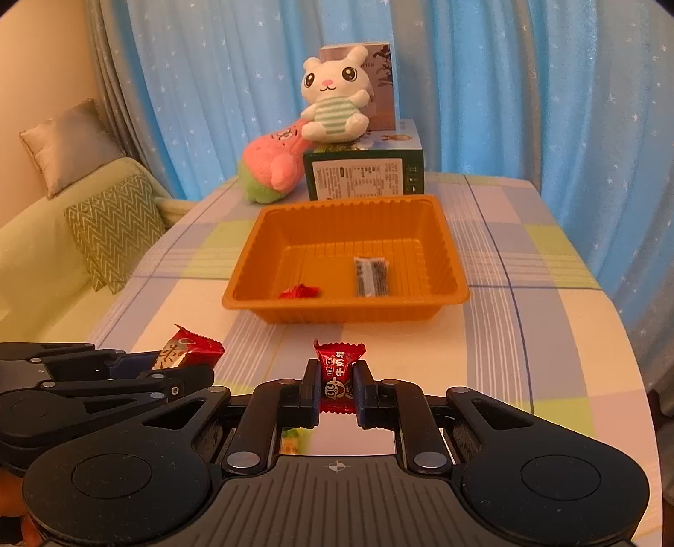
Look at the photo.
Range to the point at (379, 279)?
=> Around 40.5 cm.
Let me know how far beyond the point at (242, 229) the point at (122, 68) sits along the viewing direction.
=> Around 37.7 cm.
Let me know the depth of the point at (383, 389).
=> Around 9.6 cm.
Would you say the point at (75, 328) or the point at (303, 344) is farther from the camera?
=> The point at (75, 328).
